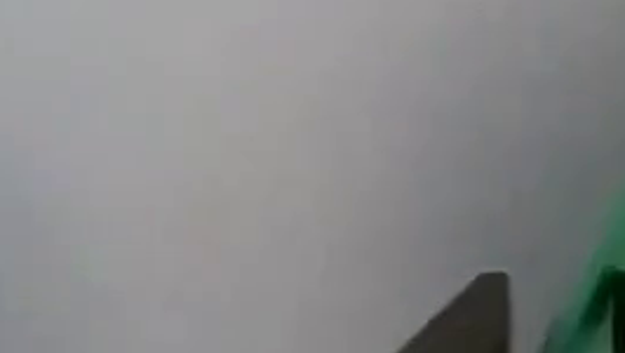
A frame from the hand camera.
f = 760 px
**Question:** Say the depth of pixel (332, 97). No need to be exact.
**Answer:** Maybe 13 centimetres.

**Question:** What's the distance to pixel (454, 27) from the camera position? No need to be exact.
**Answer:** Approximately 13 centimetres.

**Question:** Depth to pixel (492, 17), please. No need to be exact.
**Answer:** 13 centimetres or so.

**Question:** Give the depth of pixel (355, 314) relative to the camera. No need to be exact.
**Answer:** Approximately 13 centimetres.

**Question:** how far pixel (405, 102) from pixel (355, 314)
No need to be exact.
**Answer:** I get 4 centimetres.

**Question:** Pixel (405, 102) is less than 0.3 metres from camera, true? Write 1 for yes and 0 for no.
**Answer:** 1

